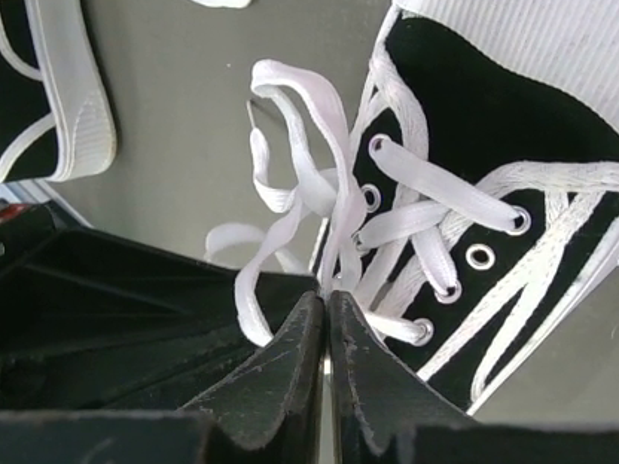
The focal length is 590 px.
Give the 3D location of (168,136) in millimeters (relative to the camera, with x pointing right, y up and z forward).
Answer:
(-85, 58, 357)

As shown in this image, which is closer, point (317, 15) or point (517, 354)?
point (517, 354)

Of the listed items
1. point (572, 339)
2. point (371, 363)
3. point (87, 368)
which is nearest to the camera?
point (371, 363)

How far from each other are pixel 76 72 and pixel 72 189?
6.99 inches

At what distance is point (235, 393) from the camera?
0.085 m

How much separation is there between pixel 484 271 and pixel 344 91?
0.107 metres

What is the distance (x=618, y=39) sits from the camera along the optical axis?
126mm

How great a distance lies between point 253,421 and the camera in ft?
0.236

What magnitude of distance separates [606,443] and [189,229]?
37.8cm

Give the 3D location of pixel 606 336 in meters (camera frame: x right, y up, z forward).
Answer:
(0.109, -0.039, 0.208)

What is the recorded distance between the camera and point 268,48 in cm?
26.1

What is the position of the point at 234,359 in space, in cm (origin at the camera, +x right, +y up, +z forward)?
(-1.9, -3.3, 15.2)

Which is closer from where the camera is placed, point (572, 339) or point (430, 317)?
point (430, 317)

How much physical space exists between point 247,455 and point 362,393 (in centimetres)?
4.5

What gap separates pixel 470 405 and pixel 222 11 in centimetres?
20.2

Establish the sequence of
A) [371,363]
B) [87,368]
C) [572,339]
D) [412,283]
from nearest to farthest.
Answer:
[371,363], [87,368], [412,283], [572,339]

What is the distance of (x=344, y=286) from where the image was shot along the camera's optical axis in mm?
174

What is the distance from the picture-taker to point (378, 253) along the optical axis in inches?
6.94

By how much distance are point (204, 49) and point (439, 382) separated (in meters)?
0.201

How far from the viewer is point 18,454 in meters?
0.033

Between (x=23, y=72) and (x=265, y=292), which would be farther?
(x=23, y=72)

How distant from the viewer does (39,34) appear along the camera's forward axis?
1.093ft

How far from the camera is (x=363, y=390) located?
85 mm
